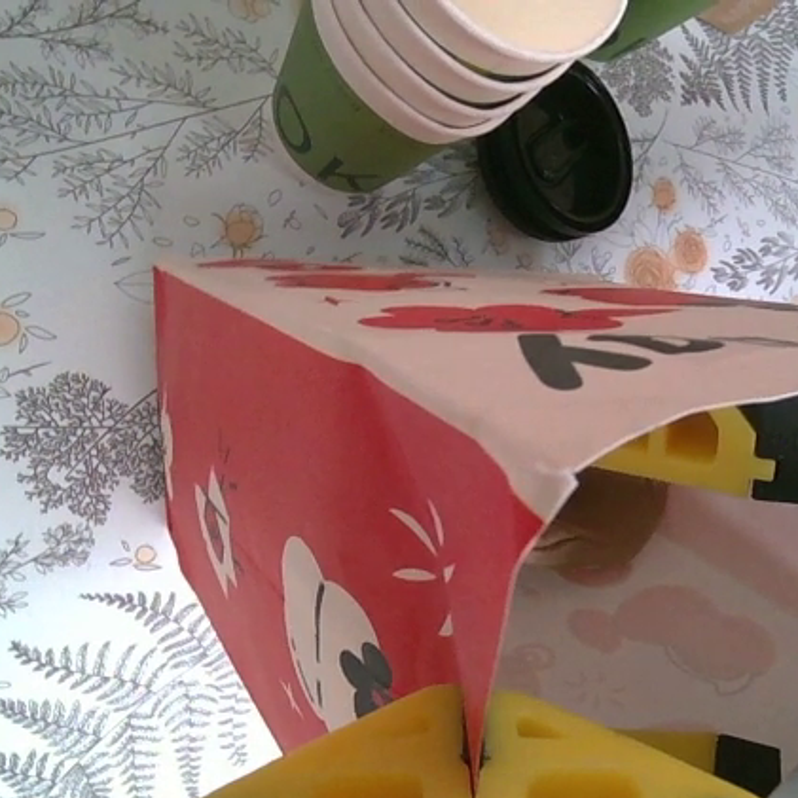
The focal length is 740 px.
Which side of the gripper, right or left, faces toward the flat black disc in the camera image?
Right.
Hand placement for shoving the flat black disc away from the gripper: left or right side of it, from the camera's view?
Left.
